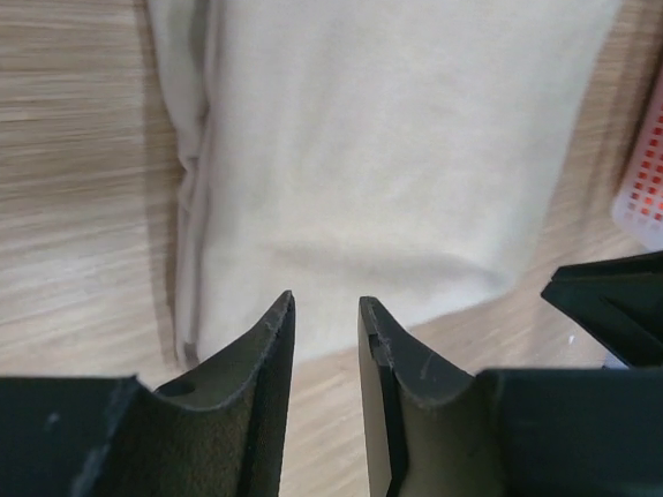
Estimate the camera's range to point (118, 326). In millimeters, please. About 187 mm.
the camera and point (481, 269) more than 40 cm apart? No.
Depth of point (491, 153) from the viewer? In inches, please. About 9.9 in.
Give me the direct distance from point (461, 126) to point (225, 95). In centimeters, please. About 12.8 cm.
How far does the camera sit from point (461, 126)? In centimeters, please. About 23.2 cm.
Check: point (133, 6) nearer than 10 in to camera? Yes.
